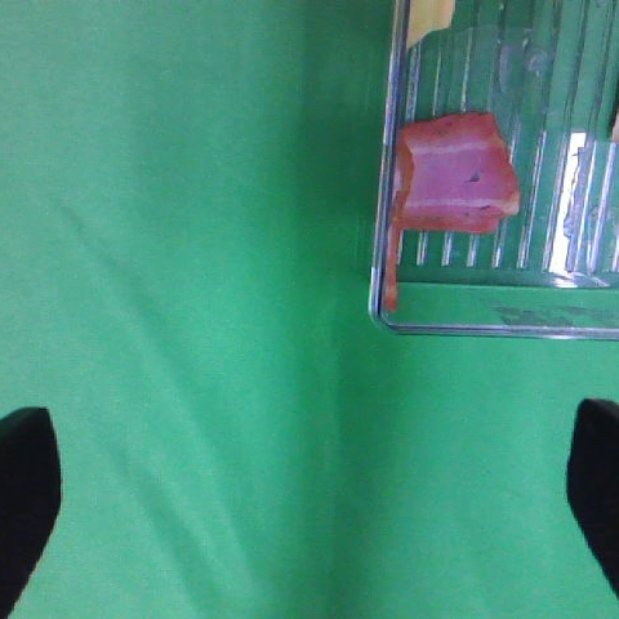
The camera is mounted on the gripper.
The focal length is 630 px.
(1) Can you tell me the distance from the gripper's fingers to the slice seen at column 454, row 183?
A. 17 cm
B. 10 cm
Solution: A.
